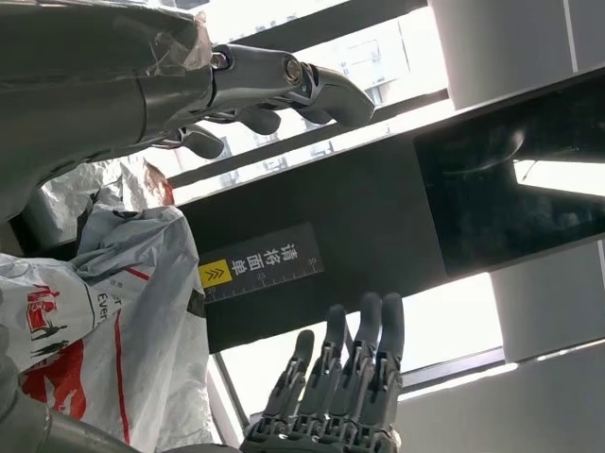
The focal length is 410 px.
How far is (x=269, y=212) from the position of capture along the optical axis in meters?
0.326

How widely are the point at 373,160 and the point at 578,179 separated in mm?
149

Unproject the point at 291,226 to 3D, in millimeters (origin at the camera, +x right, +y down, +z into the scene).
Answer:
(-10, 0, 328)

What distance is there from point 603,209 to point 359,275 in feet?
0.607

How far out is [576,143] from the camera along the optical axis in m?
0.310

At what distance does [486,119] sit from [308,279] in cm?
18.1

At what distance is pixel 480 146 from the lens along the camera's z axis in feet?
1.029

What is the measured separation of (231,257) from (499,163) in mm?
219

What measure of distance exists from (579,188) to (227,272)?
0.275 m

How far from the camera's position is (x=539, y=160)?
0.313 meters

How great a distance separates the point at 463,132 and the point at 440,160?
2.6 centimetres

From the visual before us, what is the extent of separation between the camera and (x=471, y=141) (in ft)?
1.028

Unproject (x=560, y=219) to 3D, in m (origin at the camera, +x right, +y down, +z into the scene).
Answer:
(0.193, -0.005, 0.320)

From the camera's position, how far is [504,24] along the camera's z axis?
4.627 feet

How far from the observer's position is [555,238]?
1.057 ft

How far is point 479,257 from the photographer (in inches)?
12.91

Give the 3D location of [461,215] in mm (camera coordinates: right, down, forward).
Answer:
(122, -8, 323)

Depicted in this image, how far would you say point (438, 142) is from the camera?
31.5 cm
